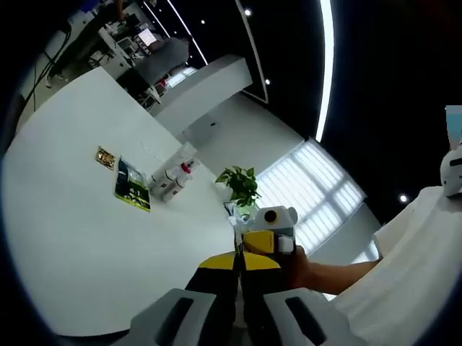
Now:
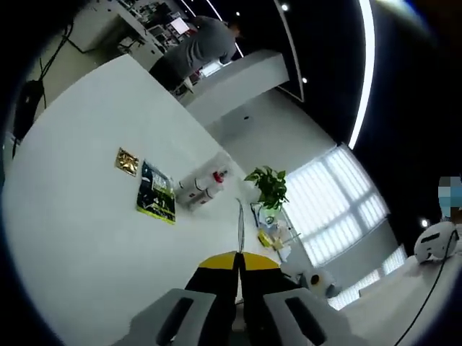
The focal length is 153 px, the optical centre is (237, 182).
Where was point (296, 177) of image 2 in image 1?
[267, 175]
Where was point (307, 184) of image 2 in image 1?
[279, 180]
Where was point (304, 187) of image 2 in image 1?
[276, 184]
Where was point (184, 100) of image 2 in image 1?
[153, 111]
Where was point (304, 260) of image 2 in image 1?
hidden
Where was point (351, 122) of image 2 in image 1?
[315, 116]
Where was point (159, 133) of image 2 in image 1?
[132, 137]
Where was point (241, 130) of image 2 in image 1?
[209, 136]
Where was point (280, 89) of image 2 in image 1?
[245, 93]
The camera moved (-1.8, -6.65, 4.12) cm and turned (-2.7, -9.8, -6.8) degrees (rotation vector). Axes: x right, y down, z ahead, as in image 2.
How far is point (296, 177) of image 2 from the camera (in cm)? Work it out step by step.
Same point in image 1: (267, 175)
Lens distortion: small
Corrected for the turn = (267, 175) rotated by (2.7, 9.8, 6.8) degrees = (297, 173)
Shift in y = 173 − 177 = -4 px, too small to triangulate
Depth ≈ 268.8 cm
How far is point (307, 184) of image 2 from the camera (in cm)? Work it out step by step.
Same point in image 1: (279, 180)
Lens distortion: too large to triangulate
Depth ≈ 257.2 cm
